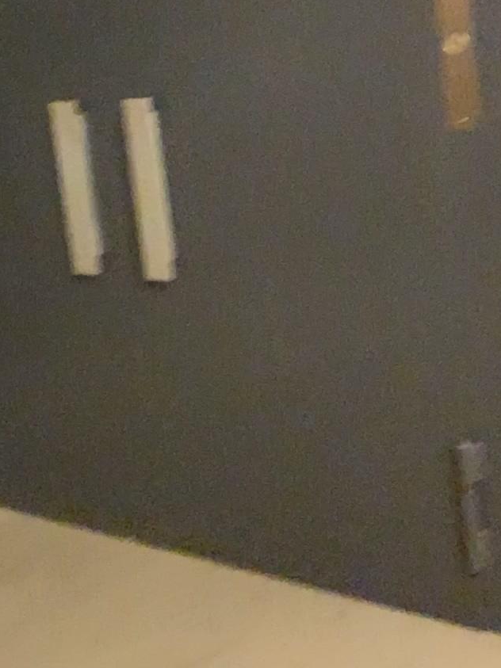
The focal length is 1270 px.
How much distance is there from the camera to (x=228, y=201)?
9.84ft

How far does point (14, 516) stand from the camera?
3714 millimetres

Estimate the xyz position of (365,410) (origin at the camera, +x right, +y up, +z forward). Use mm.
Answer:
(262, -170, 2961)

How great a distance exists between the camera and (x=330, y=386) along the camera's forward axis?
300 centimetres

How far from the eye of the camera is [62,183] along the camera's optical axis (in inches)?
130

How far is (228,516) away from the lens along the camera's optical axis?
3334 mm

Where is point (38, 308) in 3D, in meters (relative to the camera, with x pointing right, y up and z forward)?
(-0.59, 0.07, 3.52)

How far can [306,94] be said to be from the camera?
9.11 ft

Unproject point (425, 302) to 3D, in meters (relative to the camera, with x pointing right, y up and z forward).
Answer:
(0.37, 0.07, 2.77)

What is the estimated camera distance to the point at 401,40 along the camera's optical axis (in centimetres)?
260

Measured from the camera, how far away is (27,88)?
3.29 meters

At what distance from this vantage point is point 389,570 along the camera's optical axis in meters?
3.06
